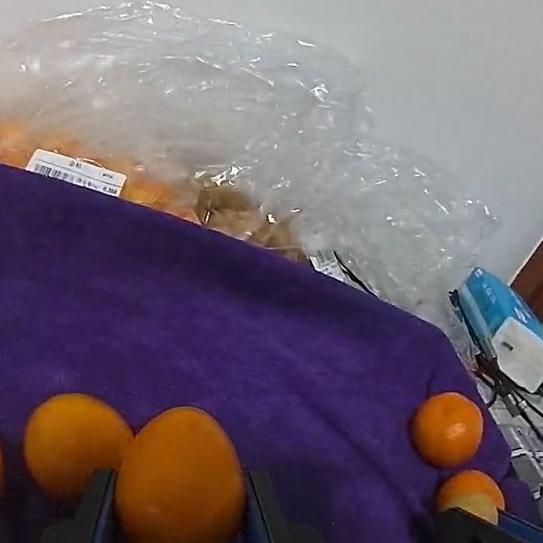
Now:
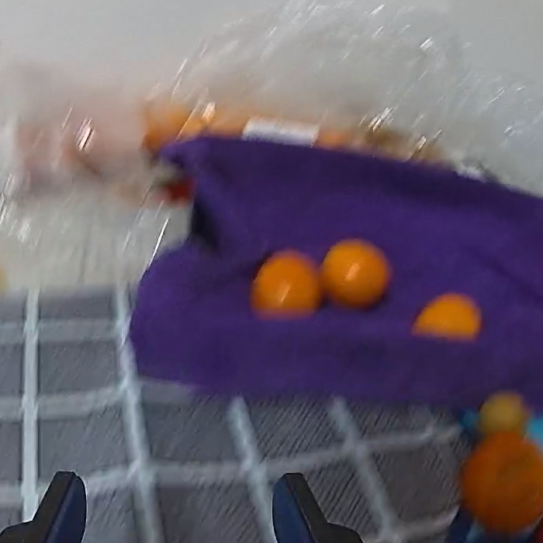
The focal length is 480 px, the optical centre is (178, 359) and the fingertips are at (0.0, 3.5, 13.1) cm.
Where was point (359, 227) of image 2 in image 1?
[145, 335]
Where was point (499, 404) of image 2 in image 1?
out of view
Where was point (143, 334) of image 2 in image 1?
out of view
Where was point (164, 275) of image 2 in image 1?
out of view
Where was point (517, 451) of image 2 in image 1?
out of view
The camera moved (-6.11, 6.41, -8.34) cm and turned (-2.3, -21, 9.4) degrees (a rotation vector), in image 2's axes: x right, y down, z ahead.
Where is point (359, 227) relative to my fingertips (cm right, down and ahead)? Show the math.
Same point in image 1: (145, 335)
Lens distortion: too large to triangulate
Depth by eye ≈ 29.2 cm
Right of the camera ≈ 11.9 cm
Down from the camera ≈ -8.7 cm
From the fingertips = (right, down, depth) - fingertips = (11.9, -8.7, 29.2) - (0.0, 3.5, 13.1) = (11.9, -12.2, 16.1) cm
Would the fingertips close on that exact spot? no
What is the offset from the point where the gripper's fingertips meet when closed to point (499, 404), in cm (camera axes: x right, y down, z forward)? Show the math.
Same point in image 1: out of view, so can't triangulate
Depth by eye ≈ 17.5 cm
Right of the camera ≈ 14.1 cm
Down from the camera ≈ 2.0 cm
From the fingertips = (right, down, depth) - fingertips = (14.1, 2.0, 17.5) - (0.0, 3.5, 13.1) = (14.1, -1.5, 4.4) cm
Would the fingertips close on that exact spot? no
